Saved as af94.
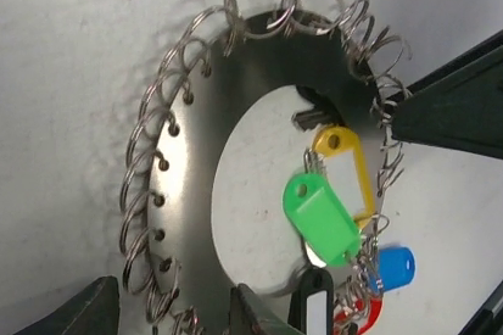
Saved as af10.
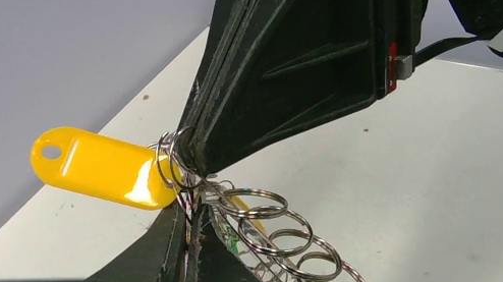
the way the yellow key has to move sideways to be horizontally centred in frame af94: left.
